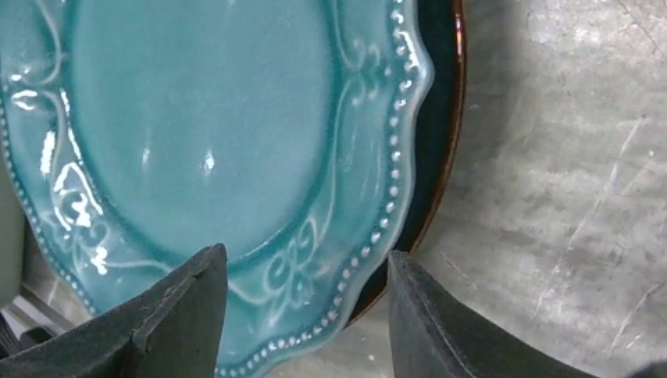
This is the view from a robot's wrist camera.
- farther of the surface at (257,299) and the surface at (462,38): The surface at (257,299).
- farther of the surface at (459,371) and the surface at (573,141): The surface at (573,141).
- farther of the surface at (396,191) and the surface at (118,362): The surface at (396,191).
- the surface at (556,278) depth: 18.0 cm.
